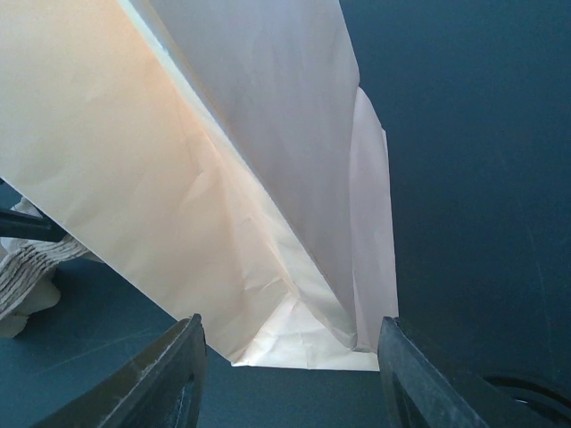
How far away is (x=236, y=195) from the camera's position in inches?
5.80

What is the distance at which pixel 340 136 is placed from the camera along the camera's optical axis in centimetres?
20.9

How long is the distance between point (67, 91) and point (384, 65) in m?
0.364

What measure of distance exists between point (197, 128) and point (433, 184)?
8.05 inches

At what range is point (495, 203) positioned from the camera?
24.0 centimetres

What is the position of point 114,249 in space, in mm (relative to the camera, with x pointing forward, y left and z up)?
(122, 59, -12)

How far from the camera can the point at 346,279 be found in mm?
146

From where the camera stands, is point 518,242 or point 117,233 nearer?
point 117,233

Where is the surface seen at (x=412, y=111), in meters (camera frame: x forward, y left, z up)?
(0.324, -0.122, 0.096)

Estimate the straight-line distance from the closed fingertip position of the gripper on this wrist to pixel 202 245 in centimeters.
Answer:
7.0

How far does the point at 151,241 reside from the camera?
132 mm

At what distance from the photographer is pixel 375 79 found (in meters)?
0.375

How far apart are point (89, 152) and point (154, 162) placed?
2.1 centimetres

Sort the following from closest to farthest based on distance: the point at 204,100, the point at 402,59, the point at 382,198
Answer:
the point at 204,100 → the point at 382,198 → the point at 402,59

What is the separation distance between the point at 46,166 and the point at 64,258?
0.244m

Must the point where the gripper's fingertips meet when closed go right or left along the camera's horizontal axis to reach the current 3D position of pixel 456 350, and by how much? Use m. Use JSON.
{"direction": "right", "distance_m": 0.096}

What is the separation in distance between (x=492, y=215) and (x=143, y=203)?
0.223 m

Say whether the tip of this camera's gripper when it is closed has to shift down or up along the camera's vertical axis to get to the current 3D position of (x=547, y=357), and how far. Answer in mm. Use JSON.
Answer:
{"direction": "down", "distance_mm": 40}

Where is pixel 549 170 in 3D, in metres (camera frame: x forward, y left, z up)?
(0.240, -0.186, 0.031)

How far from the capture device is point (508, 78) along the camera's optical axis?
30.7 cm

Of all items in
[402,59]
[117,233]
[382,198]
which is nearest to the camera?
[117,233]

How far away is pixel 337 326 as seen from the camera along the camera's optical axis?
6.02 inches

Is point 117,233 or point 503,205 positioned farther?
point 503,205

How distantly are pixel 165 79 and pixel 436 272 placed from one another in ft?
0.646

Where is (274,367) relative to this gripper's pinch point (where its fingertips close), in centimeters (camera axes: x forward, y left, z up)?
(13.1, 0.8, -6.6)

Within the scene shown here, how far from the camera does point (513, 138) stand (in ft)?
0.875

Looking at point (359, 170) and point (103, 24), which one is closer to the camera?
point (103, 24)
